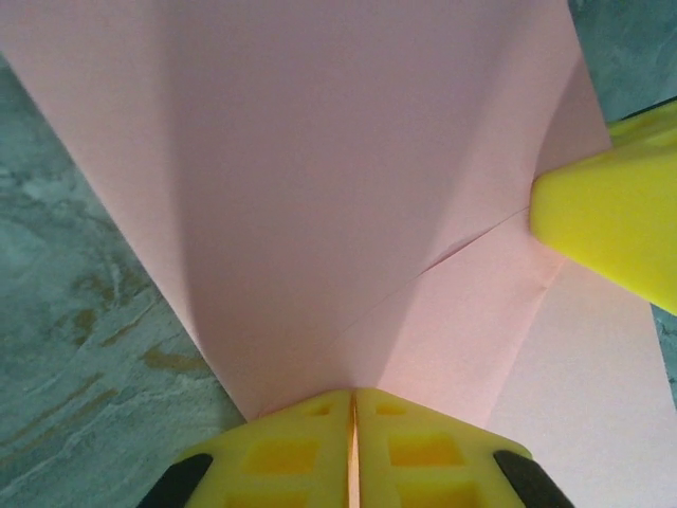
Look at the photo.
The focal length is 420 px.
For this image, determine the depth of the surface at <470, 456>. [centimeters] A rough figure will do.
~6 centimeters

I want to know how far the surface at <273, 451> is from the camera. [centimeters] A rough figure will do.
~7 centimeters

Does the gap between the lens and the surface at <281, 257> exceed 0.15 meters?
Nope

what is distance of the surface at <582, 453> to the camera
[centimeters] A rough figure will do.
~17 centimeters

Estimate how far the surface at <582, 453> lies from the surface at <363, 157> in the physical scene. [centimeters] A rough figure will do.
~16 centimeters

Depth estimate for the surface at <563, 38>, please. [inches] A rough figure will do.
~4 inches

